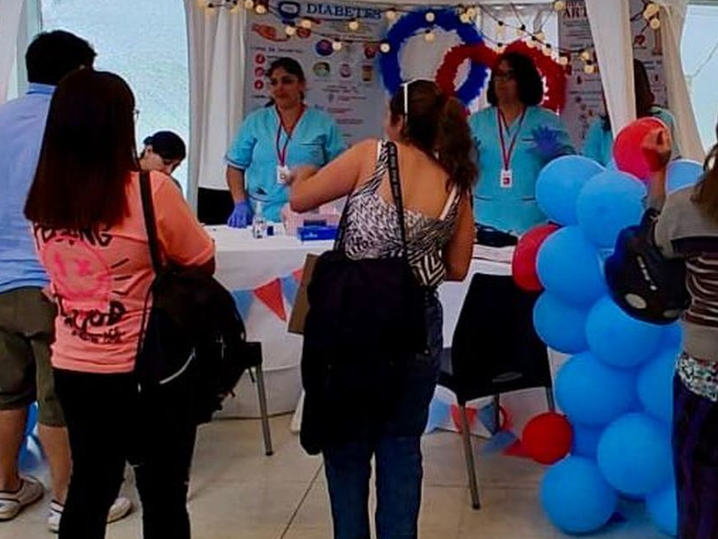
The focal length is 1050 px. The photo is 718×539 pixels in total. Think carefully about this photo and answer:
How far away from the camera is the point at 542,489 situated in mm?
3052

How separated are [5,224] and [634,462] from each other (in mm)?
1802

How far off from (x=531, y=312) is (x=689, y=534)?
4.04 feet

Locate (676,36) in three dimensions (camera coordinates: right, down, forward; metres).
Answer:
(1.46, -1.07, 4.73)

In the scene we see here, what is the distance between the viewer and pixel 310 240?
3.88 meters

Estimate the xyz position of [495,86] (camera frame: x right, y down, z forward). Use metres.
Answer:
(0.56, -0.75, 4.30)

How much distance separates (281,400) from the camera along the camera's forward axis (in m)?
4.09

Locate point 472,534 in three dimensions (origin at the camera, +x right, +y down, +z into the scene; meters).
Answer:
(0.33, 0.76, 3.01)

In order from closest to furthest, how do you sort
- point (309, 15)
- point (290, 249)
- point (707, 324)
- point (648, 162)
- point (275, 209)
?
1. point (707, 324)
2. point (648, 162)
3. point (290, 249)
4. point (275, 209)
5. point (309, 15)

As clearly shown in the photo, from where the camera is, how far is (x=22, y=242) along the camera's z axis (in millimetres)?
2884

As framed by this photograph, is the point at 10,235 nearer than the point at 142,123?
Yes

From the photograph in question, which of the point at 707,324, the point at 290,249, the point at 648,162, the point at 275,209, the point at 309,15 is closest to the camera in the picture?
the point at 707,324

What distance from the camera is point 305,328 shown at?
2.47 meters

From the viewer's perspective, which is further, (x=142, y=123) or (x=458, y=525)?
(x=142, y=123)

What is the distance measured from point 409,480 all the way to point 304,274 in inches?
40.5

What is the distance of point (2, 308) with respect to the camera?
295 centimetres

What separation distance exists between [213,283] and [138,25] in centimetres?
537

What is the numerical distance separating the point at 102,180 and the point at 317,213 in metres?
2.10

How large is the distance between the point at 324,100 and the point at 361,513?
3.15m

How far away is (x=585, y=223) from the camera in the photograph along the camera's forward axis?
2782 millimetres

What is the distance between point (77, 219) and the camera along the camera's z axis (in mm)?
2101

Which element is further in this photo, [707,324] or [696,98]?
[696,98]

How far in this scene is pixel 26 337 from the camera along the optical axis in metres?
3.00
